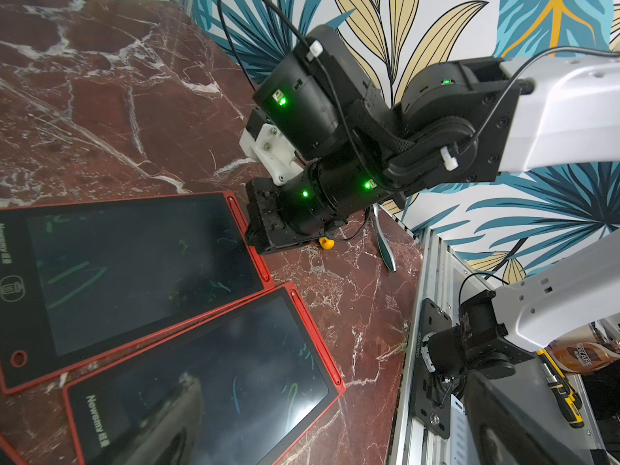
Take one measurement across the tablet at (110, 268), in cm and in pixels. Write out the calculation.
Real size ≈ 14.1 cm
Opposite edges: (85, 203), (139, 341)
Apparent size = √((139 - 85)² + (341 - 203)²) = 148 px
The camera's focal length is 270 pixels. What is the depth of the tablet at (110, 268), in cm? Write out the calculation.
Distance from the camera = focal length × real size / apparent size = 270 × 14.1 / 148 = 25.7 cm
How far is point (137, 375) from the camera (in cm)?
22.3
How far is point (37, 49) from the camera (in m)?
0.317
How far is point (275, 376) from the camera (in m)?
0.286
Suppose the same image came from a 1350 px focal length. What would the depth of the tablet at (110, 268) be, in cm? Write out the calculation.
Distance from the camera = focal length × real size / apparent size = 1350 × 14.1 / 148 = 128.6 cm
